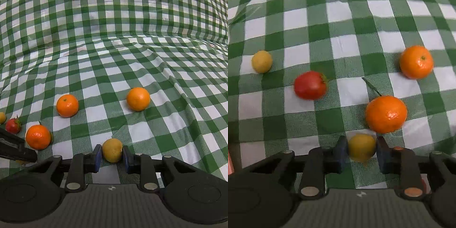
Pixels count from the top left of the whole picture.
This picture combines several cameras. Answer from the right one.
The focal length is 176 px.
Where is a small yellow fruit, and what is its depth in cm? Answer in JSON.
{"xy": [362, 150], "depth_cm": 13.1}
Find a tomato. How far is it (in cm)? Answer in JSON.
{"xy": [310, 85], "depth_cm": 16.9}
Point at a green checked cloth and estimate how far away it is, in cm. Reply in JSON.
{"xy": [343, 10], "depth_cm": 22.2}
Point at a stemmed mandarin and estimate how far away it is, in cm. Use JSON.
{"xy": [386, 114], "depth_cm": 15.9}
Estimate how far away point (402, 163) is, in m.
0.09
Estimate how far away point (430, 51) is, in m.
0.22
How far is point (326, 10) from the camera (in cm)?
22.0
